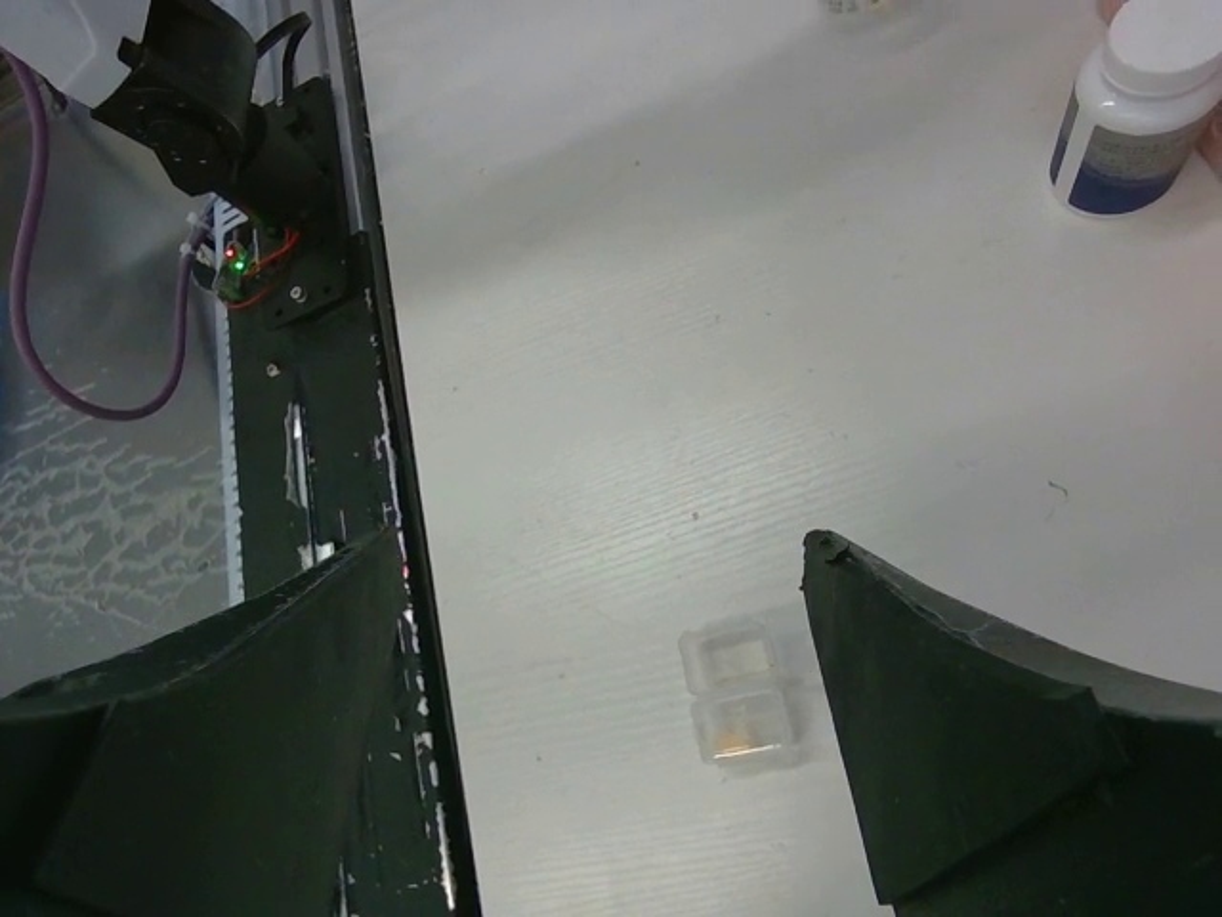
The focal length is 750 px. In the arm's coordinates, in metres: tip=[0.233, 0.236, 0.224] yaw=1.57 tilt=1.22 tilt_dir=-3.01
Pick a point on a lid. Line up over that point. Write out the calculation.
Lid: pixel (1165, 42)
Going straight down, the gripper lands at: (759, 629)
Error right in the image ≈ 0.170 m
Error up in the image ≈ 0.192 m
Image right, in the arm's axes = (cos(yaw), sin(yaw)) = (cos(1.57), sin(1.57)) = (0.001, 1.000)
Image up, in the arm's axes = (-sin(yaw), cos(yaw)) = (-1.000, 0.001)
Move = error right × image right + error up × image up = 0.170 × (0.001, 1.000) + 0.192 × (-1.000, 0.001) = (-0.192, 0.170) m
Goal = tip + move = (0.233, 0.236) + (-0.192, 0.170) = (0.041, 0.406) m
Distance to move = √((-0.192)² + 0.170²) = 0.256 m
Already lined up (within 0.02 m)? 0.256 ≥ 0.02, so no
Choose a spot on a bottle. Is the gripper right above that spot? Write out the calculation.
Bottle: pixel (1148, 90)
Going straight down, the gripper lands at: (759, 629)
Error right in the image ≈ 0.166 m
Error up in the image ≈ 0.181 m
Image right, in the arm's axes = (cos(yaw), sin(yaw)) = (cos(1.57), sin(1.57)) = (0.001, 1.000)
Image up, in the arm's axes = (-sin(yaw), cos(yaw)) = (-1.000, 0.001)
Move = error right × image right + error up × image up = 0.166 × (0.001, 1.000) + 0.181 × (-1.000, 0.001) = (-0.181, 0.166) m
Goal = tip + move = (0.233, 0.236) + (-0.181, 0.166) = (0.052, 0.402) m
Distance to move = √((-0.181)² + 0.166²) = 0.246 m
Lined up (within 0.02 m)? 0.246 ≥ 0.02, so no
